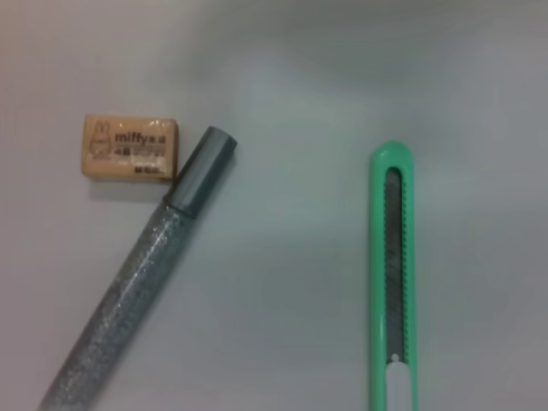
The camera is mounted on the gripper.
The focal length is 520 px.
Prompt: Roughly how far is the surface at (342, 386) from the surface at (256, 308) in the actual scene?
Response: 4.2 cm.

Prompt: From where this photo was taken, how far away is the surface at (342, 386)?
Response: 19.0 cm.

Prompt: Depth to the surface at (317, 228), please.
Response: 19.7 cm.

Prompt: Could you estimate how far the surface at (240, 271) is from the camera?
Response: 19.4 cm.

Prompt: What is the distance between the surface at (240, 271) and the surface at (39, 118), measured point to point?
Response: 9.5 cm.

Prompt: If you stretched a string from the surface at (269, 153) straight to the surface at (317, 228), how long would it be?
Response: 3.4 cm.

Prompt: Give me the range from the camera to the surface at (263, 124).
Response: 20.1 cm.

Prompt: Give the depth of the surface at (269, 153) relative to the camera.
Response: 19.9 cm.

